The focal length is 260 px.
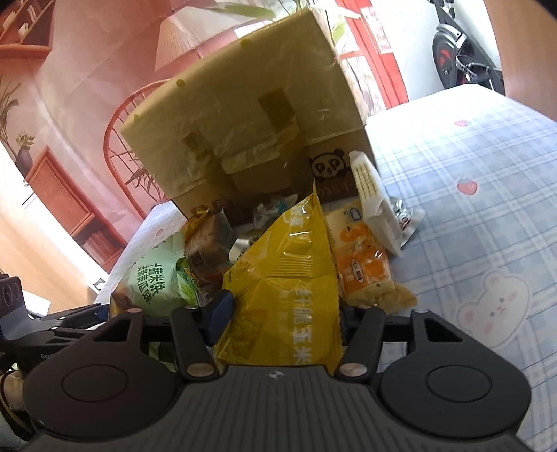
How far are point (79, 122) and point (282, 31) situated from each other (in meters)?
0.70

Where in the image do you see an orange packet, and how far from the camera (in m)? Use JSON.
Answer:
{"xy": [362, 264], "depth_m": 0.185}

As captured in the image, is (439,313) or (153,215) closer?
(439,313)

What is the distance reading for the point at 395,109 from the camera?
1.460 feet

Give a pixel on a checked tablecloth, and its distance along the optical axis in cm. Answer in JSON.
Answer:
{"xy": [470, 209], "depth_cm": 20.2}

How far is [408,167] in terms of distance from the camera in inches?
11.58

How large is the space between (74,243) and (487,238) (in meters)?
1.11

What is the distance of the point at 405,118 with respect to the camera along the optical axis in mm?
394

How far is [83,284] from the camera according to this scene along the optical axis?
1039mm

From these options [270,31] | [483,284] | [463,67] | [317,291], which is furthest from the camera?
[463,67]

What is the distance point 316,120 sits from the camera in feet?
0.82

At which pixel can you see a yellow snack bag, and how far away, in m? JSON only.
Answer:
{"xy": [285, 278], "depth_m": 0.122}

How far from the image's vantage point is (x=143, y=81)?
0.54 meters

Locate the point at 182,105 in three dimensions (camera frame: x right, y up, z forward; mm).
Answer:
(-107, 145, 261)

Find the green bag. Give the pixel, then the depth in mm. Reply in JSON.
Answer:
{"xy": [153, 282], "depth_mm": 181}

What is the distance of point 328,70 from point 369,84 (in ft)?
1.71

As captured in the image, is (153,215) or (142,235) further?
(153,215)

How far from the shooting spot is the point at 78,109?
0.53 m

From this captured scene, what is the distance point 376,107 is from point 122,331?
77.3cm

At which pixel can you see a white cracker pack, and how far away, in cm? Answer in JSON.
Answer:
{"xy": [373, 195], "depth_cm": 19.6}

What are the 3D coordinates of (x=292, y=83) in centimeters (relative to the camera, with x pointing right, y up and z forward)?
(1.7, 14.5, 22.5)

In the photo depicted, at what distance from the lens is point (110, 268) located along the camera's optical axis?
0.85 meters
